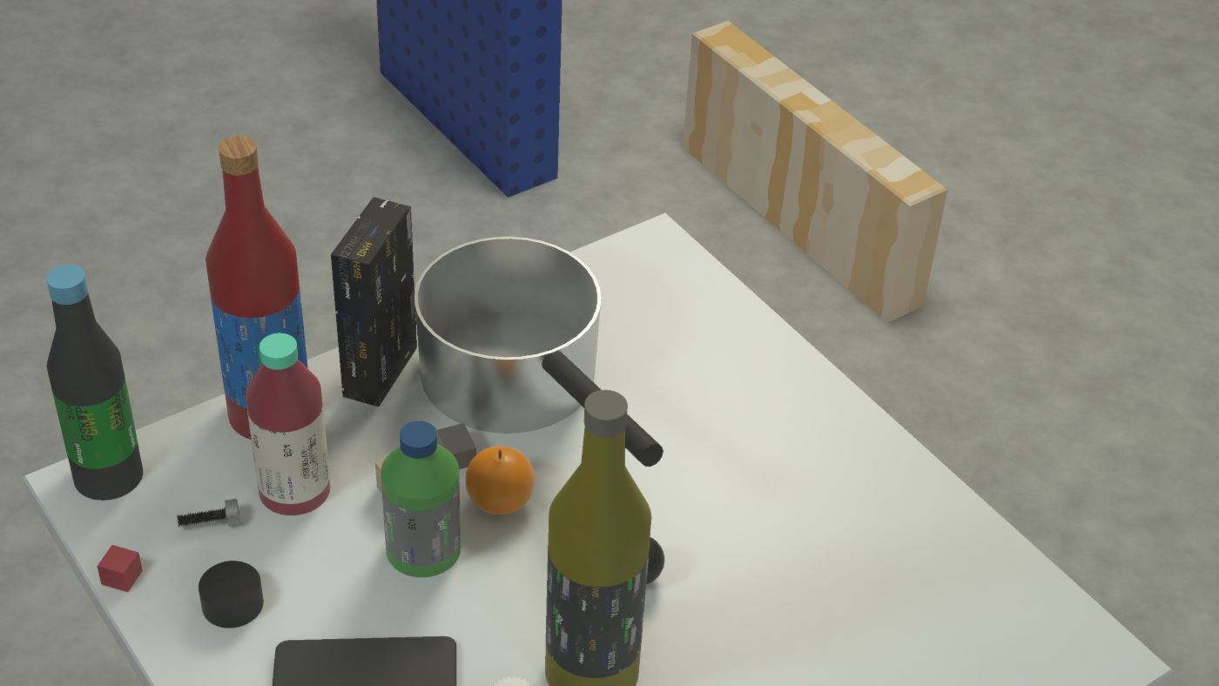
- How far from the camera would you say the block at (119, 568) is in feet?
= 4.9
- How far off is the bolt at (212, 515) from whoever took this picture in feet?
= 5.1
- Estimate how far the spot at (1150, 483) lies from the box at (374, 300) in the physical scene. Give it in feet.
= 4.8
- So how far away from us is the bottle at (249, 279) in this picture in feet?
= 5.0
- Is distance camera to the spot at (437, 413) smaller than 4 feet? Answer yes or no.
= No.
- Which one is more distant from the lens: the spot at (919, 128) or the box at (374, 300)?
= spot at (919, 128)
- 6.3 feet: is the spot at (917, 170) farther than that from the camera? Answer yes or no.
= Yes.
